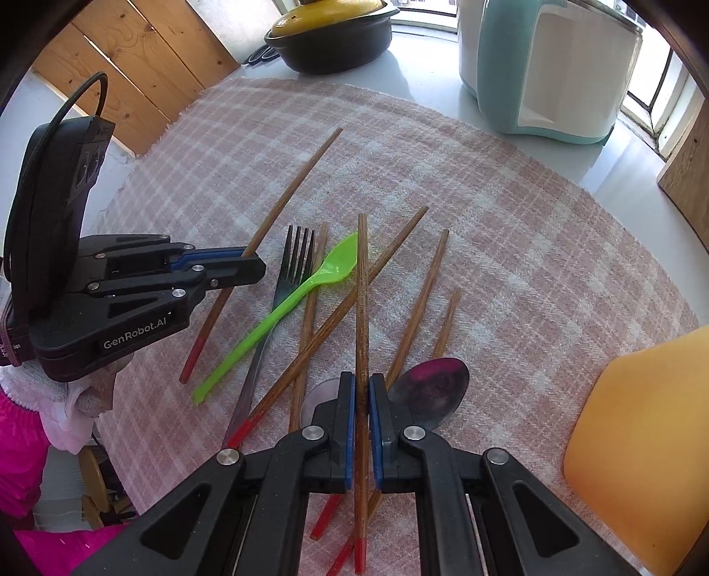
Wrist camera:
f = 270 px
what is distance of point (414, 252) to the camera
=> 16.5 centimetres
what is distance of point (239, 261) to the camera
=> 15.4 centimetres
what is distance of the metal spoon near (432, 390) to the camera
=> 12.2 centimetres
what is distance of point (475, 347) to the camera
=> 14.3 centimetres
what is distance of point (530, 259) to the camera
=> 14.4 centimetres
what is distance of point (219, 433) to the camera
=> 16.9 centimetres
